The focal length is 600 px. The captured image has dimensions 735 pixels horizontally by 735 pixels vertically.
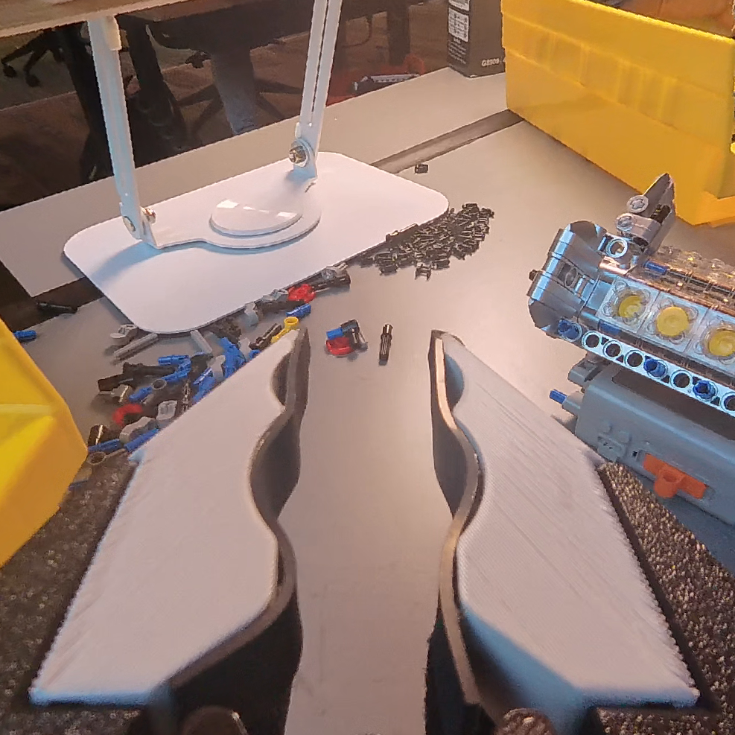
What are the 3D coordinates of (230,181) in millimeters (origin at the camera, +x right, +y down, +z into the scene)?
(-106, -140, 474)

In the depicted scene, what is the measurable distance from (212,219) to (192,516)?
1.138 ft

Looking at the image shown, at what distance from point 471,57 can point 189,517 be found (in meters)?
0.673

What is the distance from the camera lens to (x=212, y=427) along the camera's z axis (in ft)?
0.335

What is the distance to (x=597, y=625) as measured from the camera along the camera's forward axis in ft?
0.223

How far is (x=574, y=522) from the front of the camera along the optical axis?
8.3 centimetres

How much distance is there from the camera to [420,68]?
224.9 cm

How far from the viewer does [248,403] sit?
0.356ft

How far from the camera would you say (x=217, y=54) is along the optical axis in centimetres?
228.7

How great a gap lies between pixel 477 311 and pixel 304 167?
0.208 meters

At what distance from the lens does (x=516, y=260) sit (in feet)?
1.186

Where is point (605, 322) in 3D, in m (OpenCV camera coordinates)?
(0.083, -0.015, 0.209)

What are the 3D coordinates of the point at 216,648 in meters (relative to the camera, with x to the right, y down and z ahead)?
(-0.017, 0.032, 0.065)

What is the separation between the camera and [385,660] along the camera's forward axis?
18.0 cm

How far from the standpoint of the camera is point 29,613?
0.070 m
